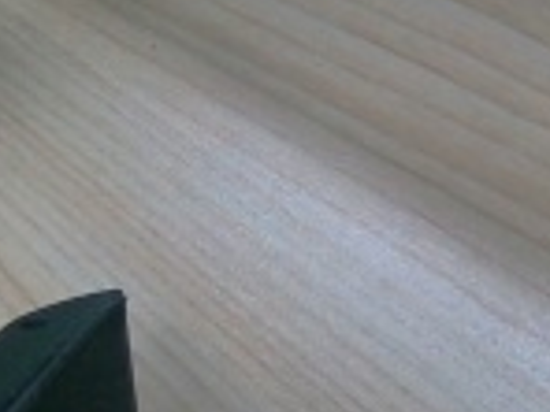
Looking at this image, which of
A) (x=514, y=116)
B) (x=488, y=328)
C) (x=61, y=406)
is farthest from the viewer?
(x=514, y=116)

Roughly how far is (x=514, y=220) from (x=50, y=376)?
82mm

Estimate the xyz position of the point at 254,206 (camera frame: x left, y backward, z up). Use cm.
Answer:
(0.3, -14.0, 0.0)

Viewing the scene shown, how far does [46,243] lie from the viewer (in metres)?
0.143

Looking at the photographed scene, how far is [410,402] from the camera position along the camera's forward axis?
117mm

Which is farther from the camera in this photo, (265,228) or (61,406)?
(265,228)

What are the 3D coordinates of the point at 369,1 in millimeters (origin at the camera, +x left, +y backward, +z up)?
(-19, -163, 40)

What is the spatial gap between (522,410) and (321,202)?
4.9 centimetres

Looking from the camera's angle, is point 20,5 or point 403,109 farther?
point 20,5

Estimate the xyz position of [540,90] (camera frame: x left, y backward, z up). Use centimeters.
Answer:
(-4.9, -14.5, 2.1)

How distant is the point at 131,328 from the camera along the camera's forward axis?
0.130m

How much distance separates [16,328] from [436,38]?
10.0 centimetres

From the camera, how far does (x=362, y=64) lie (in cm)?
15.4

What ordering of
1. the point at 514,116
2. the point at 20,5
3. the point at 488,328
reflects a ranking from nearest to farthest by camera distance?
the point at 488,328 < the point at 514,116 < the point at 20,5

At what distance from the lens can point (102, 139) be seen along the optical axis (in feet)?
0.503

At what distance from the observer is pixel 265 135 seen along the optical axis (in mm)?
148

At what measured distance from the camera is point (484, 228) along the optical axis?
0.429 feet

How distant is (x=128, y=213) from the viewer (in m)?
0.143

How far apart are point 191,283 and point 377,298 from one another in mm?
30

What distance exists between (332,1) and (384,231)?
54mm

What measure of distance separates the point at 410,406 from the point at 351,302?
0.020 meters

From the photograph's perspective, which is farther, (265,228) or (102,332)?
(265,228)

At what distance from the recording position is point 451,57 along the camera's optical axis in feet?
0.499
